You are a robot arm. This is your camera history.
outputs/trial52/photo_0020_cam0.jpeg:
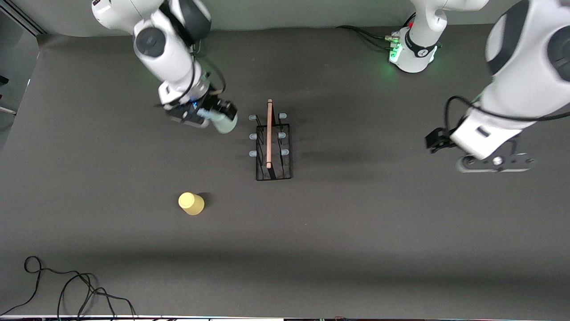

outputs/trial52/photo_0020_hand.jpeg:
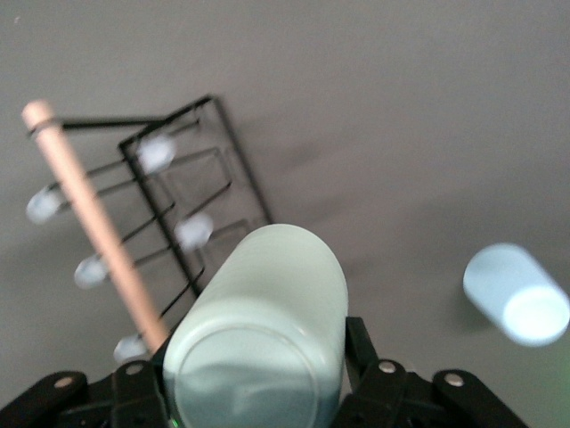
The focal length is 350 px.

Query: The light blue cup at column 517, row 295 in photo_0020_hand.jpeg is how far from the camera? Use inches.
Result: around 12.0 in
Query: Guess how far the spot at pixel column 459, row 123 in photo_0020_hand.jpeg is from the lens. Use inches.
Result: around 13.8 in
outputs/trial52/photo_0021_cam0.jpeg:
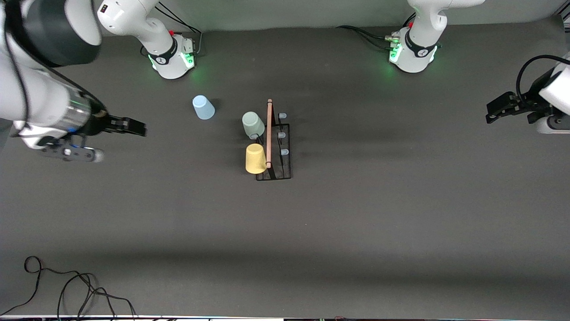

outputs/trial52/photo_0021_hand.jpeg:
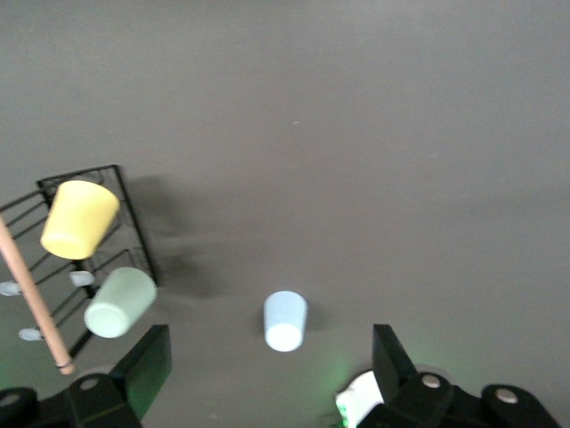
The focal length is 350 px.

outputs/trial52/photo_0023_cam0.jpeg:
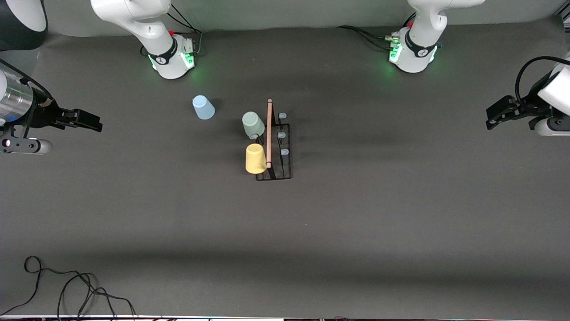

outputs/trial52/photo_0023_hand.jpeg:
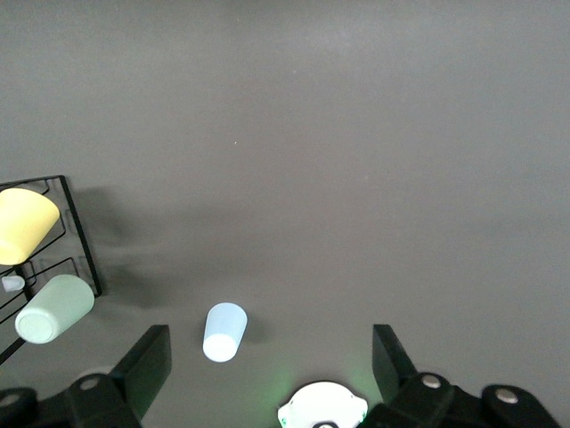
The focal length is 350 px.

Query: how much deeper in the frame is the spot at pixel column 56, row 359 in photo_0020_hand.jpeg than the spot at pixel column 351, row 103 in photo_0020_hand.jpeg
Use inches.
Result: around 5.6 in
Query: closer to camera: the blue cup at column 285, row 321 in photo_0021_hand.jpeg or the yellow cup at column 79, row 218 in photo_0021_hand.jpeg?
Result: the yellow cup
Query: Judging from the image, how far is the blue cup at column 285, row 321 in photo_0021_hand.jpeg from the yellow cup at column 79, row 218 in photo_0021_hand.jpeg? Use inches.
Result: around 13.2 in
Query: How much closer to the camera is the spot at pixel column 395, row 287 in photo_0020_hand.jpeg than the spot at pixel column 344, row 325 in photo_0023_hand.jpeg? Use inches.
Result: 10.4 in
